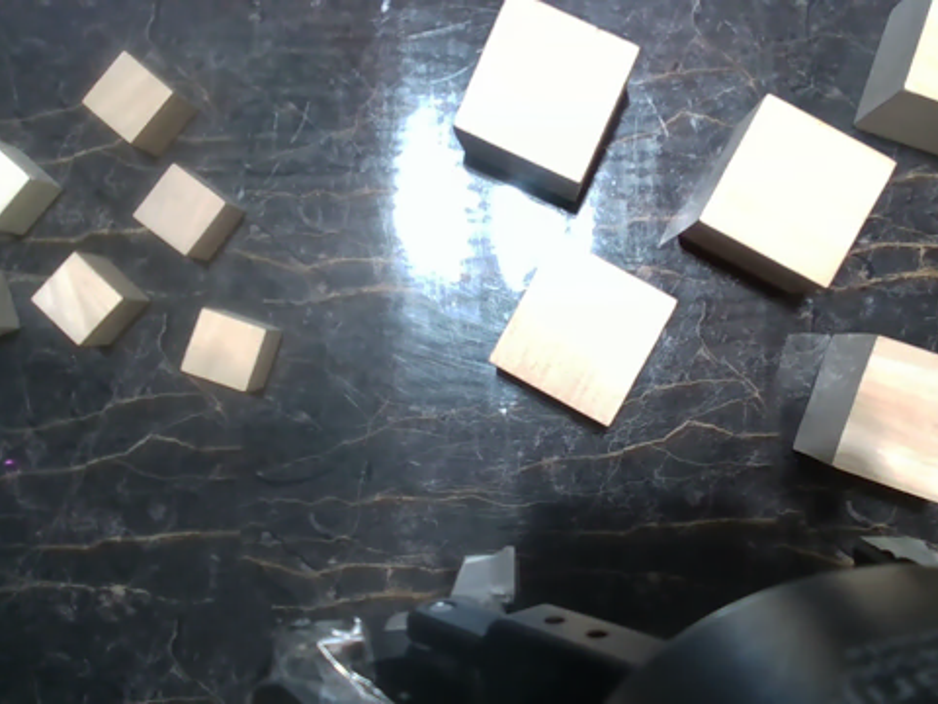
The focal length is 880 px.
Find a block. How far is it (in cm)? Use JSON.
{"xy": [907, 407], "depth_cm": 36.6}
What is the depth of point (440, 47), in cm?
41.9
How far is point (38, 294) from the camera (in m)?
0.39
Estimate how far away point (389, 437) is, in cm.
42.2
